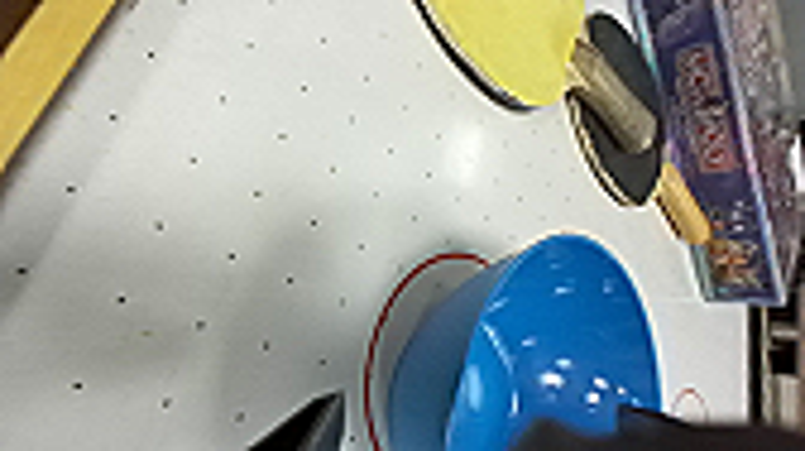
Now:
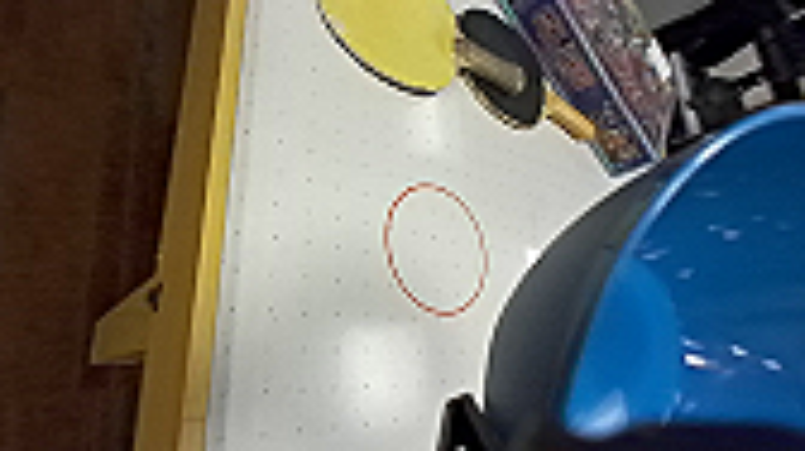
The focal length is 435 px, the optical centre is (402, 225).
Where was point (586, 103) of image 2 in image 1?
[710, 193]
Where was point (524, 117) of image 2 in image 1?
[631, 188]
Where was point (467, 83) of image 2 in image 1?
[571, 113]
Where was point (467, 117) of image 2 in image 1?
[559, 163]
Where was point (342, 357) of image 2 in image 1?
out of view
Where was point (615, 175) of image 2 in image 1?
[711, 300]
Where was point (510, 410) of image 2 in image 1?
on the gripper
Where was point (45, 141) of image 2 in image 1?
hidden
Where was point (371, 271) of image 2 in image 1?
hidden
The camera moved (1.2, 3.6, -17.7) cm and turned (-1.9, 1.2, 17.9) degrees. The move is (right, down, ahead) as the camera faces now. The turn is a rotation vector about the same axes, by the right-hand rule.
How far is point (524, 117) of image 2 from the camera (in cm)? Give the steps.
Match in image 1: (631, 188)
Lens distortion: small
Without the rotation = (631, 188) rotated by (1.9, -1.2, -17.9) degrees = (596, 107)
Parallax in x = 596 - 524 = 72 px
Pixels from centre = 596 - 402 = 194 px
Depth = (focal length × move right - pixels from centre × move ahead) / parallax = (435 × 1.2 - 194 × (-17.7)) / 72 = (522 - (-3433.8)) / 72 = 3955.8 / 72 = 54.9 cm
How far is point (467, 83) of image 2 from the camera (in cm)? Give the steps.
Match in image 1: (571, 113)
Lens distortion: small
Without the rotation = (571, 113) rotated by (1.9, -1.2, -17.9) degrees = (518, 53)
Parallax in x = 518 - 467 = 51 px
Pixels from centre = 518 - 402 = 116 px
Depth = (focal length × move right - pixels from centre × move ahead) / parallax = (435 × 1.2 - 116 × (-17.7)) / 51 = (522 - (-2053.2)) / 51 = 2575.2 / 51 = 50.5 cm
